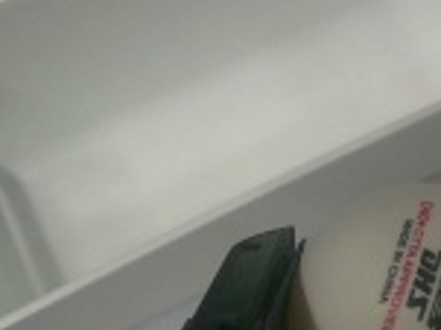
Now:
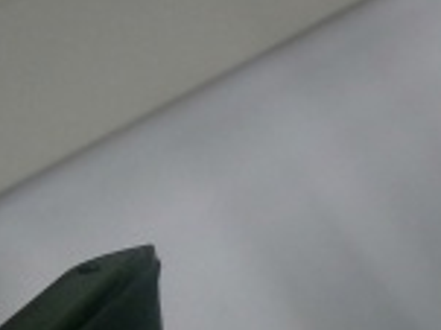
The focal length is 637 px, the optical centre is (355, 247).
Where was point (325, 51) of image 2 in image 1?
hidden
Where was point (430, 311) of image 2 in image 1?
out of view
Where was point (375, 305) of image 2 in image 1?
out of view
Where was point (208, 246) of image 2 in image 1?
out of view
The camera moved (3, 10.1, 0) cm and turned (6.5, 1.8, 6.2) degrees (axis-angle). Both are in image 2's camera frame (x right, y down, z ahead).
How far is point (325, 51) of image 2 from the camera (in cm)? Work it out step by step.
Match in image 1: hidden, so can't triangulate
Estimated depth: about 28.2 cm
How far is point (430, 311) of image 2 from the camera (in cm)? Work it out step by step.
Match in image 1: out of view, so can't triangulate
Estimated depth: about 24.4 cm
